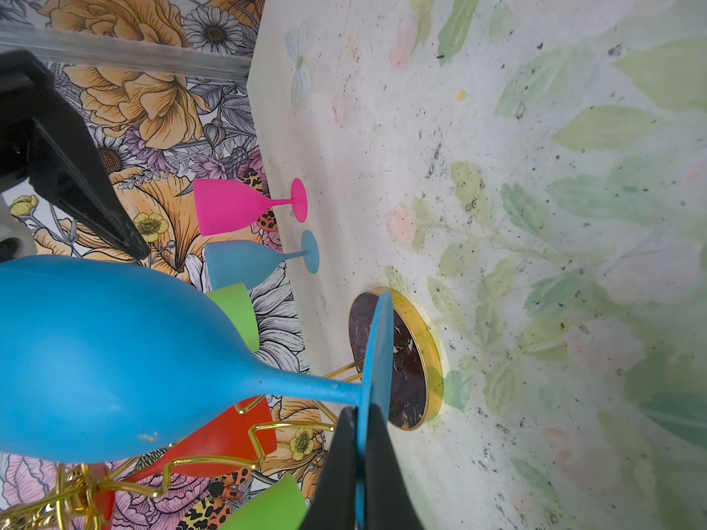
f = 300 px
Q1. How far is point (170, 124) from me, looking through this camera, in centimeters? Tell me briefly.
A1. Point (170, 124) has a depth from the camera of 66.5 centimeters.

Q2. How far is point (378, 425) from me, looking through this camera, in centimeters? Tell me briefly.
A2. Point (378, 425) has a depth from the camera of 8.4 centimeters.

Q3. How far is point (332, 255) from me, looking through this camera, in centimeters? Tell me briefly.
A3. Point (332, 255) has a depth from the camera of 47.3 centimeters.

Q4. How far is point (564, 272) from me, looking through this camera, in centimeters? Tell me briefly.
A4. Point (564, 272) has a depth from the camera of 18.7 centimeters.

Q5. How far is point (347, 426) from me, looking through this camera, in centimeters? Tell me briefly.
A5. Point (347, 426) has a depth from the camera of 8.4 centimeters.

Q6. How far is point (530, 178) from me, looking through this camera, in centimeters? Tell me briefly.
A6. Point (530, 178) has a depth from the camera of 19.4 centimeters.

